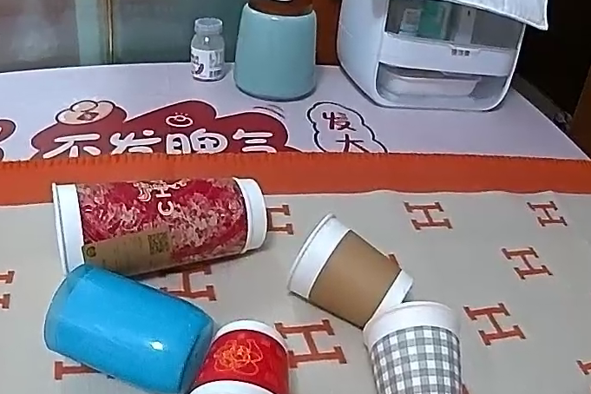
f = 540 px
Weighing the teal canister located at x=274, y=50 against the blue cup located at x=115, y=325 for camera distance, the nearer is the blue cup.
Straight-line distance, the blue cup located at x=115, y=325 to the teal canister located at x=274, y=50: 0.48 m.
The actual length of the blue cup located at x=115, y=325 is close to 0.11 m.
